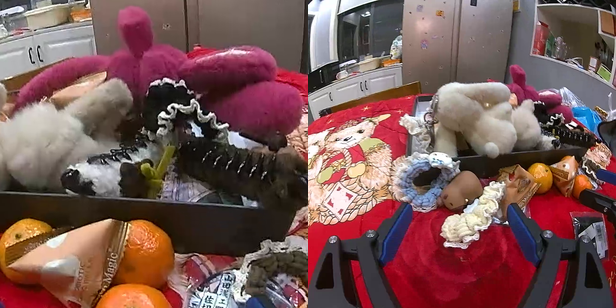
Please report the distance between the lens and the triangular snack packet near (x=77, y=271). 0.119 m.
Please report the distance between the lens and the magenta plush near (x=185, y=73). 0.225 m.
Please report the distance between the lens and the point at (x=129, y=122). 0.227 m.
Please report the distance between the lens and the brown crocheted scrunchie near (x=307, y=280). 0.138 m.
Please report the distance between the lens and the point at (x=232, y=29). 1.096 m.
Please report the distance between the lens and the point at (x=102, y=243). 0.126 m.
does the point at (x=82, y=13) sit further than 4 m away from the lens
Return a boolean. False
